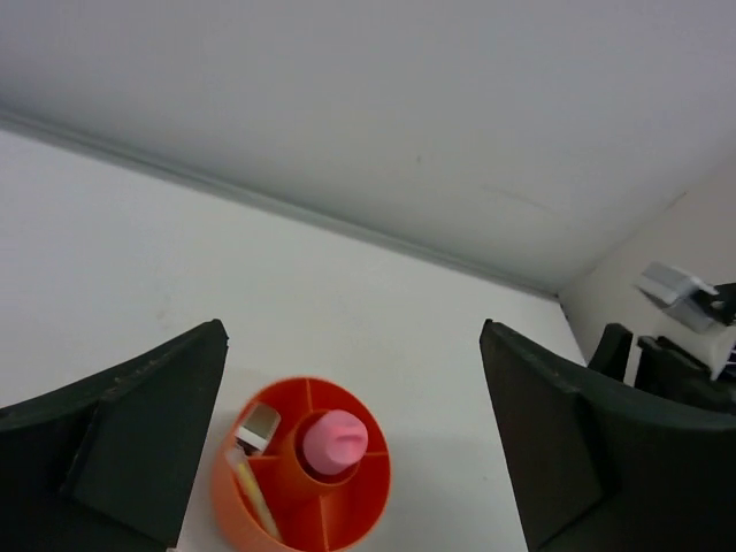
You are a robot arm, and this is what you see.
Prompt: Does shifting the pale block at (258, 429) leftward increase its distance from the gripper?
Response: yep

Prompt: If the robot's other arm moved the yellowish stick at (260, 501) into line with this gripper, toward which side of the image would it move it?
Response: right

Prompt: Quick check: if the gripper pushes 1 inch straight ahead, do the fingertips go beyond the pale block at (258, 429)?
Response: nope

